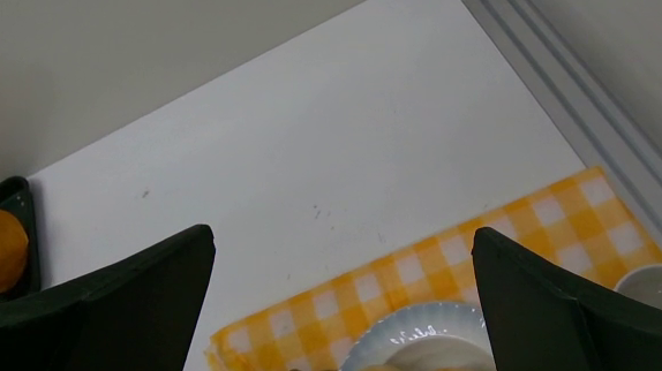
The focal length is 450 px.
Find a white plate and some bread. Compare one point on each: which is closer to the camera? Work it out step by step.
White plate: pixel (423, 338), depth ≈ 42.5 cm
Bread: pixel (4, 239), depth ≈ 59.6 cm
Compare the depths: 42.5 < 59.6
Closer to the camera: white plate
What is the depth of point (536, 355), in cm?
9.3
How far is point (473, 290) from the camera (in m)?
0.449
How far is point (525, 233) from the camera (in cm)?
45.2
